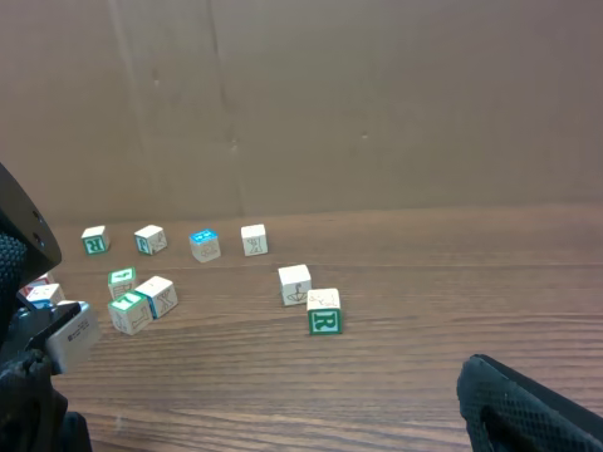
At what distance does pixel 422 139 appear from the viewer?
1.920 ft

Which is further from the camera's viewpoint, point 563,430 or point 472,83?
point 472,83

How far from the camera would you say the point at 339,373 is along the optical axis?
0.339 m

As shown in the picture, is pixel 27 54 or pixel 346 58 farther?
pixel 27 54

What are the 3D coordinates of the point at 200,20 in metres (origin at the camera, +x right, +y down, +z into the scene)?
(-0.138, -0.279, 0.540)

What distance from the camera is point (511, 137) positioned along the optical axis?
22.62 inches

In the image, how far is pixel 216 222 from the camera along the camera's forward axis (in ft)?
2.097

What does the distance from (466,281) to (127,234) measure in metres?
0.493

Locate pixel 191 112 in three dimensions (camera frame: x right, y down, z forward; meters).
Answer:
(-0.165, -0.170, 0.595)

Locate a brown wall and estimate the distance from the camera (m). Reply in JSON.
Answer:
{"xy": [369, 101], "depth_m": 0.568}

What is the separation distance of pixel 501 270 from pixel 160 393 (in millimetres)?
364

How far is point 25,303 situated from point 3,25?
0.561 meters

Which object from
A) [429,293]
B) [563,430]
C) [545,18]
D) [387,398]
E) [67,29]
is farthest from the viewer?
[67,29]

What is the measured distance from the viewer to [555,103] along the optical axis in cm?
55.2

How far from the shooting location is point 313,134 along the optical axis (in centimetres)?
59.4

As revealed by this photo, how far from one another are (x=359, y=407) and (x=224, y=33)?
486 mm

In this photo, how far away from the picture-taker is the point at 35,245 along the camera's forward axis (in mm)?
135

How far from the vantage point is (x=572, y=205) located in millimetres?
584
